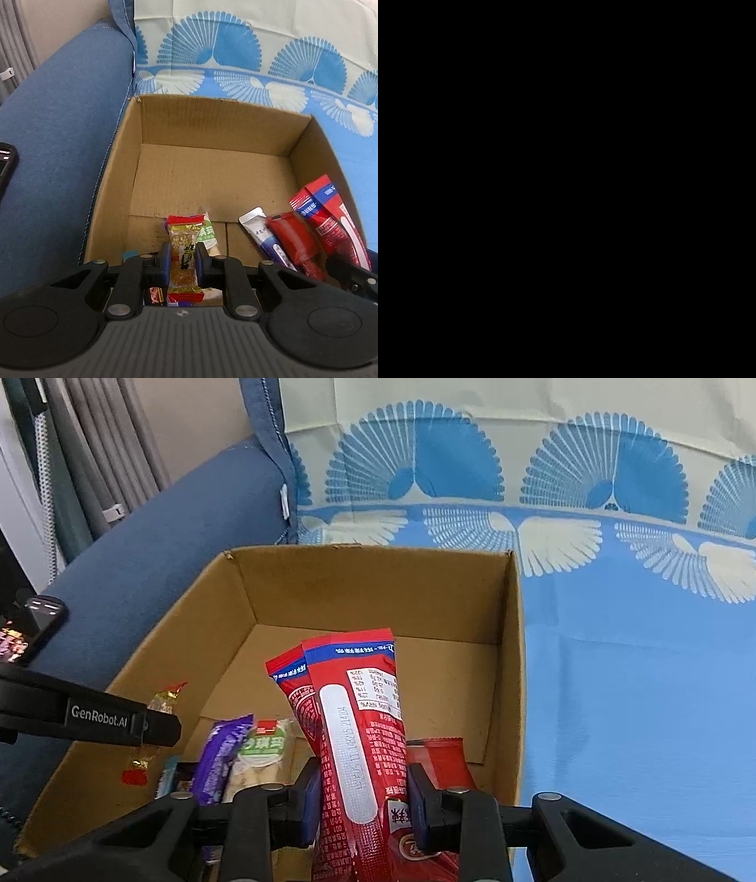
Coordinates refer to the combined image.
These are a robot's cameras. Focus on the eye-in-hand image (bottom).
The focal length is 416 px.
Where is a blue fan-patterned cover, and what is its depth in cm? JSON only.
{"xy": [675, 690], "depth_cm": 33.4}
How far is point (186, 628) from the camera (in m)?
0.349
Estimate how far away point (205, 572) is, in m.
0.365
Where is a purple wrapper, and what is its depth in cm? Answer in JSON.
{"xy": [221, 762], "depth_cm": 29.0}
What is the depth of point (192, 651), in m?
0.362
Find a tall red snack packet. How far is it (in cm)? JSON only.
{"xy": [357, 740], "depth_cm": 13.6}
